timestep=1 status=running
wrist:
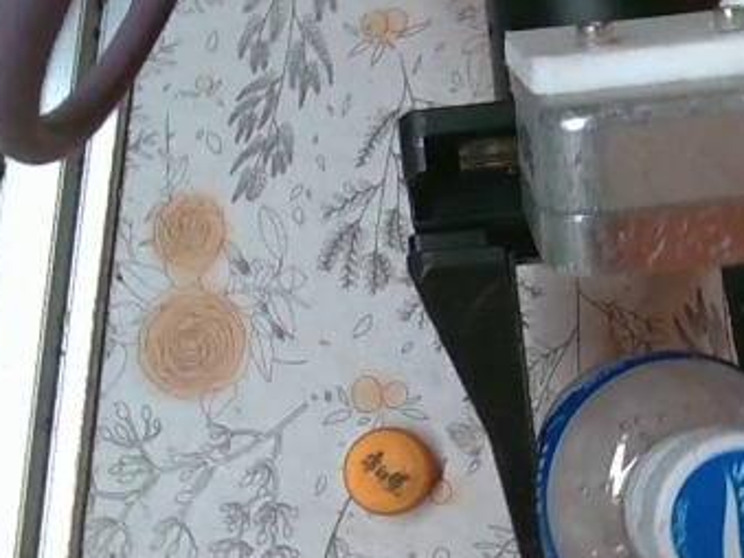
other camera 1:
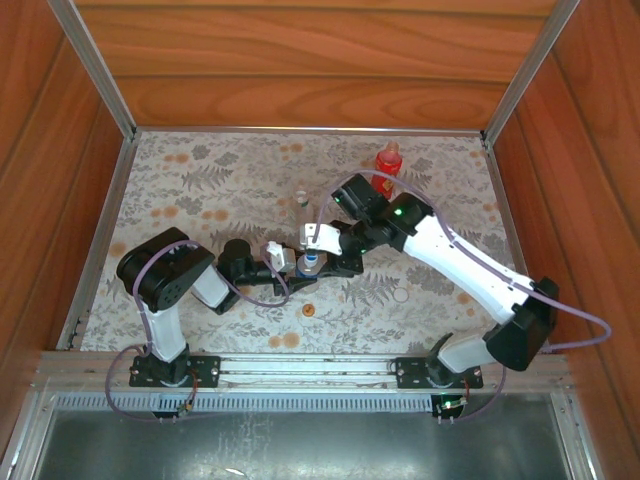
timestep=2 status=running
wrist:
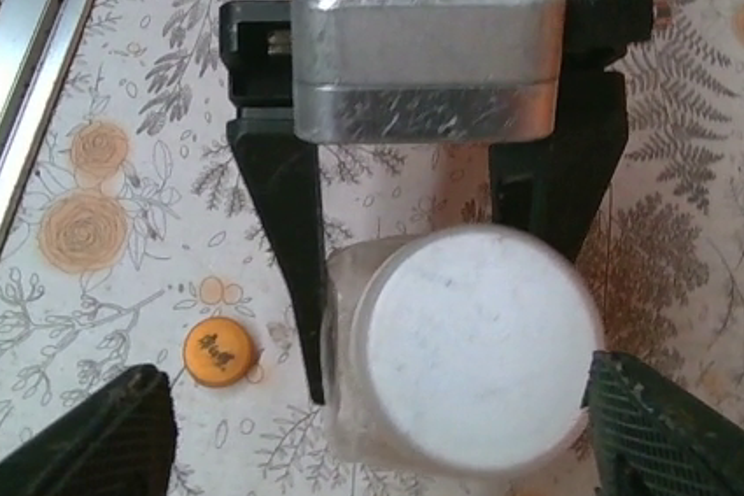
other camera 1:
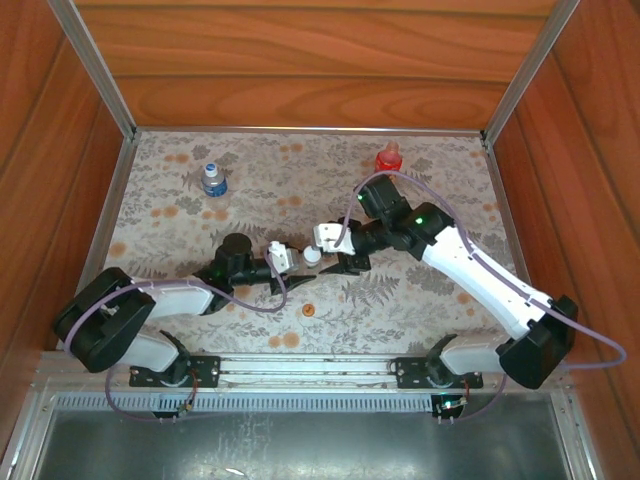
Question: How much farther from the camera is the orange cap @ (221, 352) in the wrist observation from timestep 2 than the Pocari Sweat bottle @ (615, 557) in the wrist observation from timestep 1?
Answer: 13.0 centimeters

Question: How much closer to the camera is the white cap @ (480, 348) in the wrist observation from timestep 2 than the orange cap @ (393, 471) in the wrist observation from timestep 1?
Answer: 18.2 centimeters

